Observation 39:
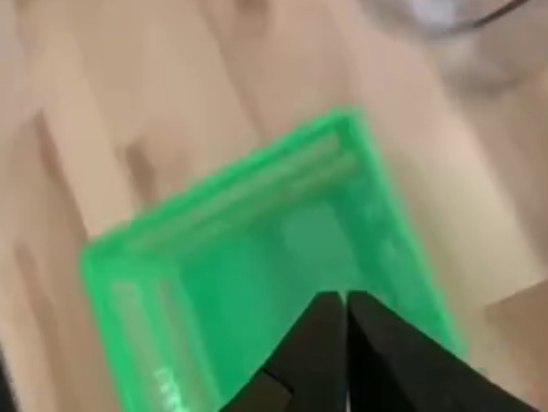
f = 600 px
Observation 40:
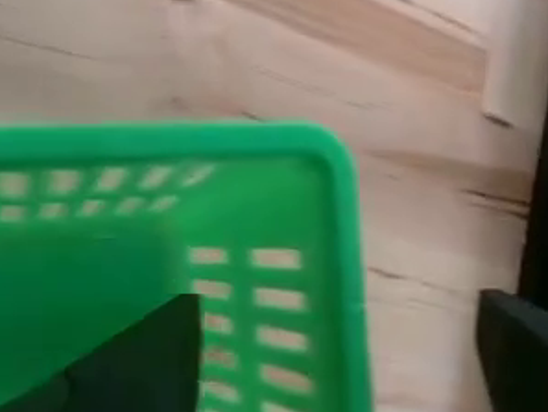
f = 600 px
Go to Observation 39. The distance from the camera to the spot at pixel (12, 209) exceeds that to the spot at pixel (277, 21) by 7.2 cm.
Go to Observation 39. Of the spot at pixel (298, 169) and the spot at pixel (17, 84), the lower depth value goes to the spot at pixel (298, 169).
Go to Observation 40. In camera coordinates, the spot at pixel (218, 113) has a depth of 15.0 cm.
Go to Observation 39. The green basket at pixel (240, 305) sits 31.7 cm from the camera.
